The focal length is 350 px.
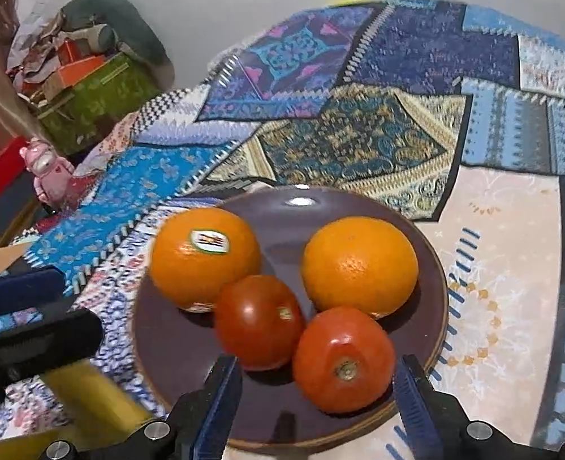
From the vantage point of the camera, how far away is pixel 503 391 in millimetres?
135

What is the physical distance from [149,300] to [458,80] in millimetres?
375

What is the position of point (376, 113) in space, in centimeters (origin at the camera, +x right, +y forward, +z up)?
(9.4, 33.9, 12.3)

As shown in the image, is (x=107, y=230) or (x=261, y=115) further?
(x=261, y=115)

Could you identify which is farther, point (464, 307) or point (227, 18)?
point (227, 18)

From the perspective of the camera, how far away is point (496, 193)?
230mm

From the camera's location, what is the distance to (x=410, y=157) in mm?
297

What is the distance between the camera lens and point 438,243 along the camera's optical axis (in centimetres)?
21.7

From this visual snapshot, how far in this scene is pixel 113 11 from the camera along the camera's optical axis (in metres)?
1.20

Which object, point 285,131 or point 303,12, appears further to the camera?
point 303,12

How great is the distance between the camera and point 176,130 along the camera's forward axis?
0.50 meters

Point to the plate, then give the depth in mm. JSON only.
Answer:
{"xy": [179, 356], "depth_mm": 190}

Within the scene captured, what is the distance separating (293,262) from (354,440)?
12.1 centimetres

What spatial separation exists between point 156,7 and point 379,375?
1705mm

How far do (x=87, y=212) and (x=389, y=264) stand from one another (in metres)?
0.36

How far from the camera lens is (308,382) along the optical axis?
140mm

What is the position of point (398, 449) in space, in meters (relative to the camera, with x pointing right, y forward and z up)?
(0.054, 0.135, -0.102)

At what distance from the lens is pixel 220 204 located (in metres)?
0.28
